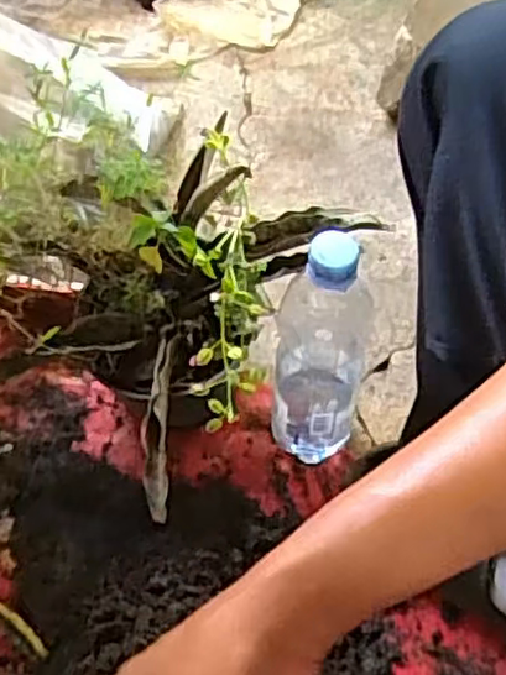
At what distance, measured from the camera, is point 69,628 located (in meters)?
0.614

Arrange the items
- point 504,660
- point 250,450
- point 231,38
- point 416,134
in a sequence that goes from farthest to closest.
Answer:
point 231,38
point 250,450
point 504,660
point 416,134

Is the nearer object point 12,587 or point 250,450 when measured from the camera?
point 12,587

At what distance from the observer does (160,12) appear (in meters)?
0.973

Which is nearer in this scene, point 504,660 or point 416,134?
point 416,134

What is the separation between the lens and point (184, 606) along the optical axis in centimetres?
60.7

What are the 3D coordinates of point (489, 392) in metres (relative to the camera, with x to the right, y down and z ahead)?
(0.106, 0.023, 0.370)

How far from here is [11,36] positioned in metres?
0.701

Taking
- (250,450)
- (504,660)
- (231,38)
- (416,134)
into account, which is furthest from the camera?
(231,38)

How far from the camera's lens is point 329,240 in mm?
510

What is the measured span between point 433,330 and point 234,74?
0.615 meters

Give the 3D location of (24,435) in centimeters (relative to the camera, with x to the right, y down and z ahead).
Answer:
(-19.8, 8.2, 71.5)

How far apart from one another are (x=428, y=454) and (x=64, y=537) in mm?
371

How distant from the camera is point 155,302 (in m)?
0.611

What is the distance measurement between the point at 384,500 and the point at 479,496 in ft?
0.131

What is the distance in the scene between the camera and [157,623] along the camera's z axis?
598mm

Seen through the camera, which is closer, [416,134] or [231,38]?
[416,134]

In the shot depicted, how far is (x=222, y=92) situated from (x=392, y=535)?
695 millimetres

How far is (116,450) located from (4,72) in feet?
1.172

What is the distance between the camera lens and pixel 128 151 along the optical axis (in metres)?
0.818

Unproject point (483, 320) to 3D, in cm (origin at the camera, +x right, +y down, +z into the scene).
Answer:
(11.9, -1.0, 42.2)

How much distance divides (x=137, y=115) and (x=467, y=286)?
0.531 metres

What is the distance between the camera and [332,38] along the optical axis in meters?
0.976
